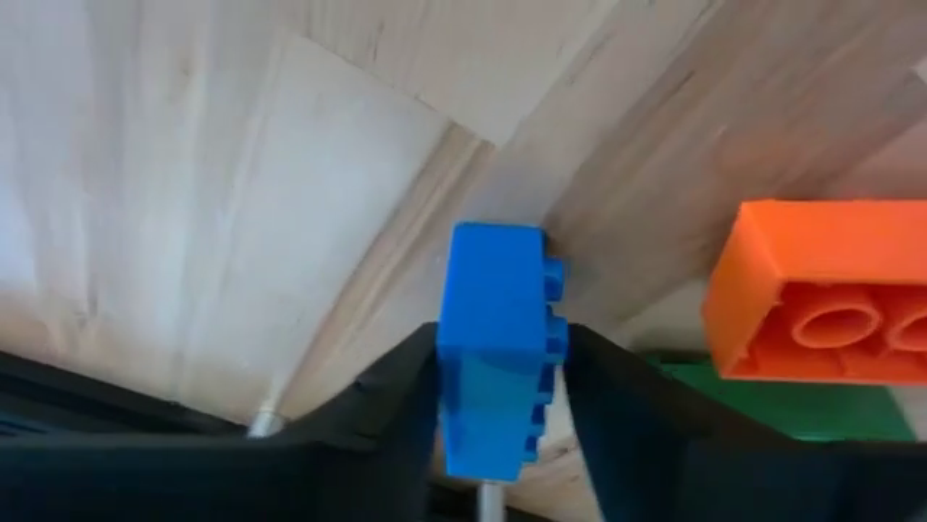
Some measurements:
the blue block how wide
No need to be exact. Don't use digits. two centimetres
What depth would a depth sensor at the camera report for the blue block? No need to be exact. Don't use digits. nine centimetres
